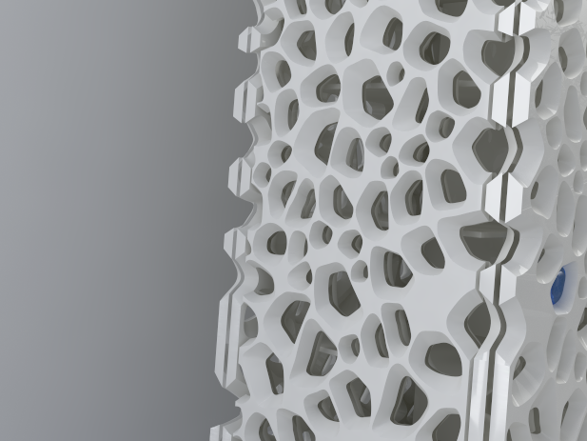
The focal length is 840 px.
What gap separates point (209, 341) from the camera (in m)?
4.62

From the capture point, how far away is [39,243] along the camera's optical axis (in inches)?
151

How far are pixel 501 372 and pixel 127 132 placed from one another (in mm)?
2355

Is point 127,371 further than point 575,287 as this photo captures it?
Yes

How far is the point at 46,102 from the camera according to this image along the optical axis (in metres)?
3.79

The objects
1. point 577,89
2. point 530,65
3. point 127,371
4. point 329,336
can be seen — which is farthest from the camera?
point 127,371

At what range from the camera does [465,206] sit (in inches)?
99.2

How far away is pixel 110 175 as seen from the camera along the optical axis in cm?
407

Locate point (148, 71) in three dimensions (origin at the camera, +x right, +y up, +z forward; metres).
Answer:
(-0.71, 0.73, 4.17)

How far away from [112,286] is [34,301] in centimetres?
41

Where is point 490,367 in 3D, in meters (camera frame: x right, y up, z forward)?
(0.59, -0.44, 2.51)

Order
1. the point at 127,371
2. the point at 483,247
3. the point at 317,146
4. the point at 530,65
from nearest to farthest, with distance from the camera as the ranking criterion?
the point at 530,65 < the point at 317,146 < the point at 483,247 < the point at 127,371

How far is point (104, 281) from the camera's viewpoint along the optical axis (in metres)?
4.10

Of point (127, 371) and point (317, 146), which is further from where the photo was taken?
point (127, 371)

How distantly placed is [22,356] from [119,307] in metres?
0.52

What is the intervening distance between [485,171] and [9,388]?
7.85 ft

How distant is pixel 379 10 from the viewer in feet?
9.07

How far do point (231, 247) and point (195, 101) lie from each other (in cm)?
139

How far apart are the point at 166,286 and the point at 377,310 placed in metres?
1.86

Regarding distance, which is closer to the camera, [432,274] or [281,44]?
[432,274]

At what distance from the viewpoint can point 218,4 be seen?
4.44 m

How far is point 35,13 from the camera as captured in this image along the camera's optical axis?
372cm

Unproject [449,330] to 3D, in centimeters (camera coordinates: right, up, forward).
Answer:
(47, -33, 256)
